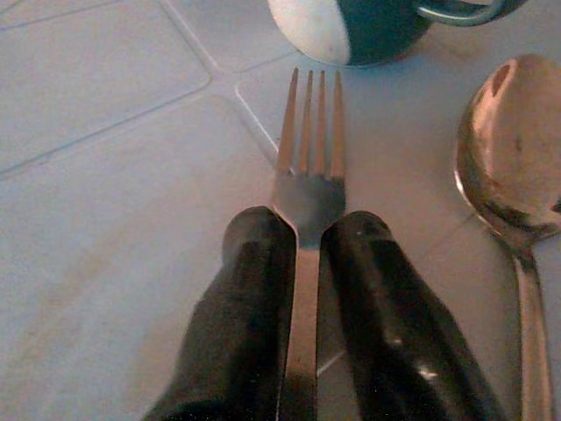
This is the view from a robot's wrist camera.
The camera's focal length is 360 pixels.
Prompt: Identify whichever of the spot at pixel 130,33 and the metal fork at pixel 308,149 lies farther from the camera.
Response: It's the spot at pixel 130,33.

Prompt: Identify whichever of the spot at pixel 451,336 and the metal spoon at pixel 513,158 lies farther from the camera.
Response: It's the metal spoon at pixel 513,158.

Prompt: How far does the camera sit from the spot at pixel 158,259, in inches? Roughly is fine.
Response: The spot at pixel 158,259 sits about 4 inches away.

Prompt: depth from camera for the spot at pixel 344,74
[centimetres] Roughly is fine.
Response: Looks like 14 centimetres.

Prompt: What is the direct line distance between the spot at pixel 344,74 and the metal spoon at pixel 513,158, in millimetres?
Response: Approximately 68 millimetres.

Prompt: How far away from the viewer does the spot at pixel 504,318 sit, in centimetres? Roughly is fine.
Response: The camera is 10 centimetres from the spot at pixel 504,318.

